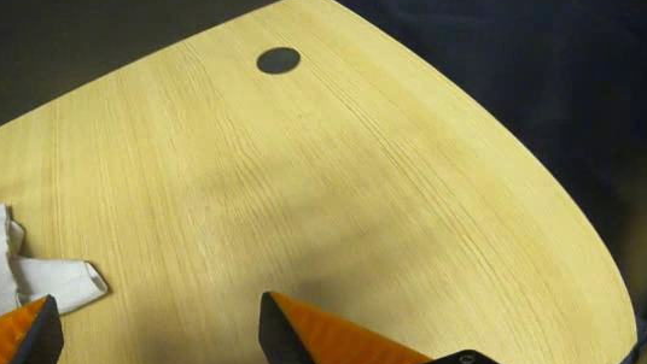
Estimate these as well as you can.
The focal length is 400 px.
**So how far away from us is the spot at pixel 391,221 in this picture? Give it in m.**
Around 0.320 meters.

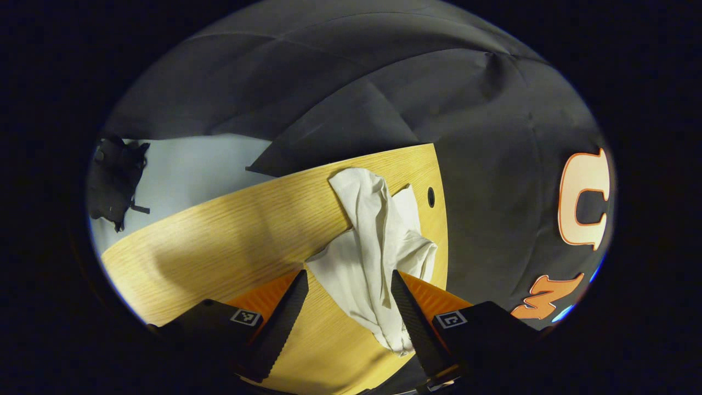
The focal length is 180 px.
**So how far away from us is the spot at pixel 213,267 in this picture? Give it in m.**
Around 0.104 meters.

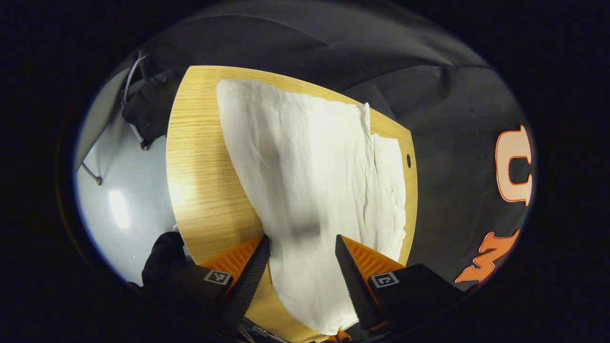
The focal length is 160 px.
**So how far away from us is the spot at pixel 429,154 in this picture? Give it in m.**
Around 0.488 meters.

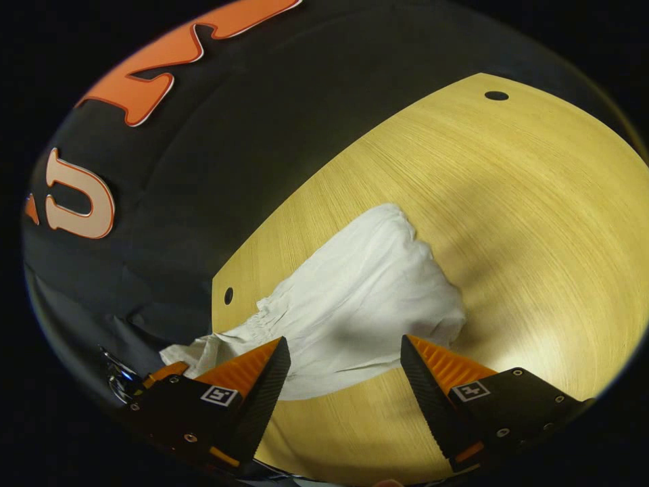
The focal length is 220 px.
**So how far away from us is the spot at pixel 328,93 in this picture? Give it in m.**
Around 0.323 meters.

